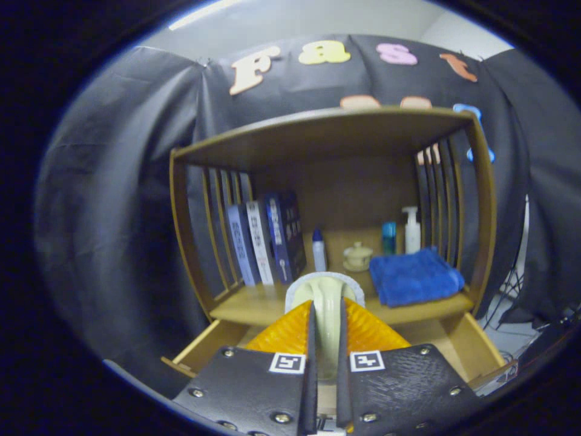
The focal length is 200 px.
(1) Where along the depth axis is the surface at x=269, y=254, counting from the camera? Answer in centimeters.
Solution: Approximately 51.1cm
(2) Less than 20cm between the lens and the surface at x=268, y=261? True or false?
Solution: False
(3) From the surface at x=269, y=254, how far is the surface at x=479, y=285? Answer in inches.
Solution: Approximately 18.9in
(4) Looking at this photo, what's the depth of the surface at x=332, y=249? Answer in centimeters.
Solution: Approximately 60.4cm
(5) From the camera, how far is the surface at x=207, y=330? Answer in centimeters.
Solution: Approximately 32.0cm
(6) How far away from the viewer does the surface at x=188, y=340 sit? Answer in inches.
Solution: Approximately 26.0in
